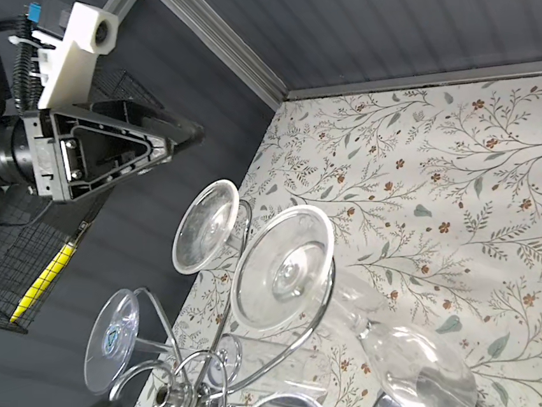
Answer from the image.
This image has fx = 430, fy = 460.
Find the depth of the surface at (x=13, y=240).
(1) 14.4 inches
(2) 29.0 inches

(2) 29.0 inches

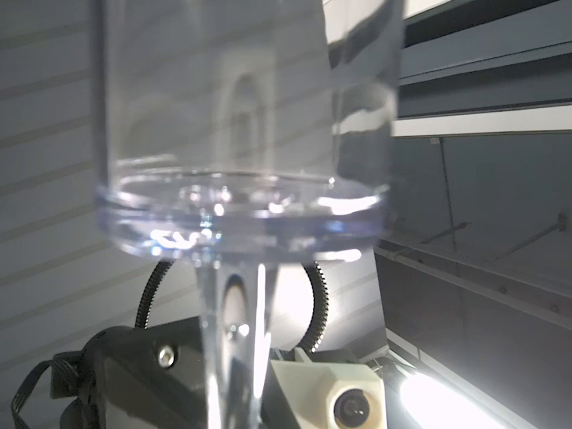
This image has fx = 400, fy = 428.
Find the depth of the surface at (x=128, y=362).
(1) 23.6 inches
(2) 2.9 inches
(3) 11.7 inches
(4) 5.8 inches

(4) 5.8 inches

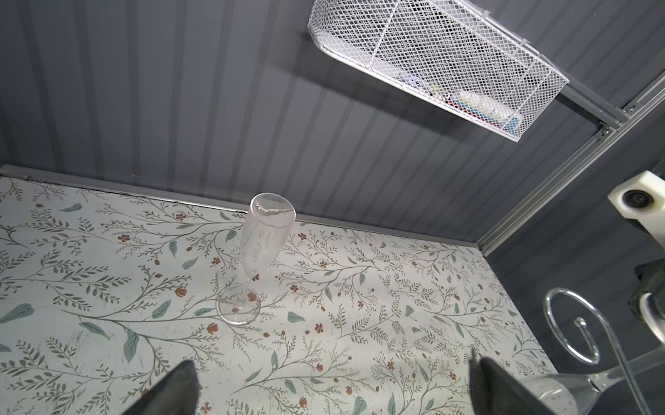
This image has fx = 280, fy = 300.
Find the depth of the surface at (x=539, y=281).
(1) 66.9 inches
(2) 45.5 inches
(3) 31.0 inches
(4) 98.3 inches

(3) 31.0 inches

